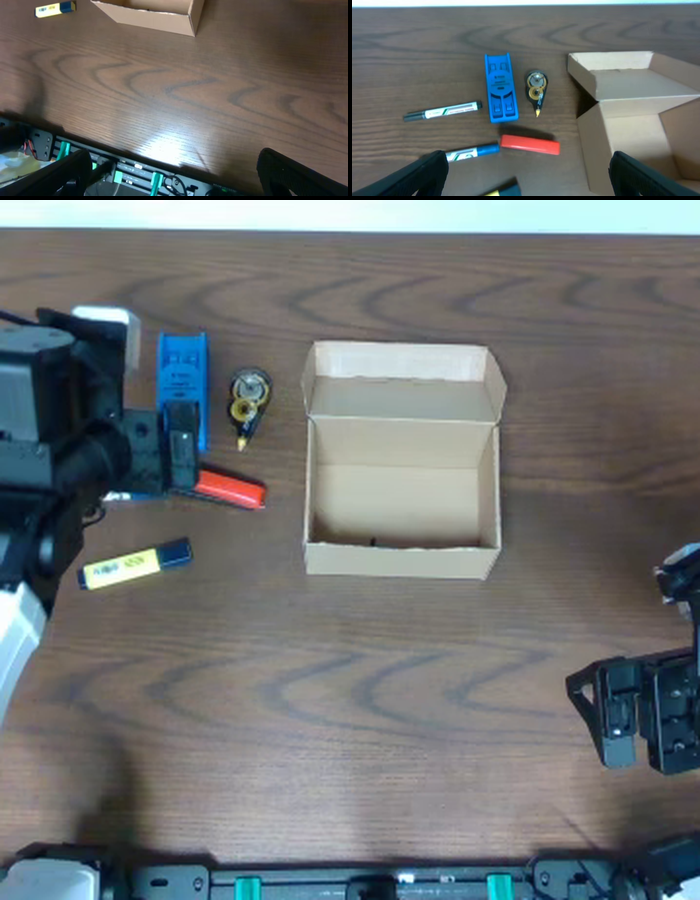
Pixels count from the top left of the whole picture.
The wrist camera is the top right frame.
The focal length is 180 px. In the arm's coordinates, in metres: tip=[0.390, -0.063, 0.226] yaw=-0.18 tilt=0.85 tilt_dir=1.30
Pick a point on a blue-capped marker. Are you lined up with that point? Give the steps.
Blue-capped marker: at (473, 153)
Going straight down, the gripper lands at: (511, 168)
Offset right in the picture ≈ -0.068 m
Offset up in the picture ≈ 0.022 m
Picture right, in the arm's axes = (cos(yaw), sin(yaw)) = (cos(-0.18), sin(-0.18)) = (0.984, -0.179)
Picture up, in the arm's axes = (-sin(yaw), cos(yaw)) = (0.179, 0.984)
Move = offset right · picture right + offset up · picture up = -0.068 · (0.984, -0.179) + 0.022 · (0.179, 0.984) = (-0.063, 0.034) m
New position = tip + move = (0.390, -0.063) + (-0.063, 0.034) = (0.327, -0.029) m
Distance to move = √((-0.063)² + 0.034²) = 0.072 m
Lined up (within 0.02 m)? 0.072 ≥ 0.02, so no
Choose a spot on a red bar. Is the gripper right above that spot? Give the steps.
Red bar: at (530, 144)
Going straight down, the gripper lands at: (511, 168)
Offset right in the picture ≈ 0.028 m
Offset up in the picture ≈ 0.037 m
Picture right, in the arm's axes = (cos(yaw), sin(yaw)) = (cos(-0.18), sin(-0.18)) = (0.984, -0.179)
Picture up, in the arm's axes = (-sin(yaw), cos(yaw)) = (0.179, 0.984)
Move = offset right · picture right + offset up · picture up = 0.028 · (0.984, -0.179) + 0.037 · (0.179, 0.984) = (0.034, 0.031) m
New position = tip + move = (0.390, -0.063) + (0.034, 0.031) = (0.424, -0.032) m
Distance to move = √(0.034² + 0.031²) = 0.046 m
Lined up (within 0.02 m)? 0.046 ≥ 0.02, so no
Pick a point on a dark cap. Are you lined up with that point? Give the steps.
Dark cap: at (414, 116)
Going straight down, the gripper lands at: (511, 168)
Offset right in the picture ≈ -0.178 m
Offset up in the picture ≈ 0.083 m
Picture right, in the arm's axes = (cos(yaw), sin(yaw)) = (cos(-0.18), sin(-0.18)) = (0.984, -0.179)
Picture up, in the arm's axes = (-sin(yaw), cos(yaw)) = (0.179, 0.984)
Move = offset right · picture right + offset up · picture up = -0.178 · (0.984, -0.179) + 0.083 · (0.179, 0.984) = (-0.160, 0.114) m
New position = tip + move = (0.390, -0.063) + (-0.160, 0.114) = (0.230, 0.051) m
Distance to move = √((-0.160)² + 0.114²) = 0.196 m
Lined up (within 0.02 m)? 0.196 ≥ 0.02, so no
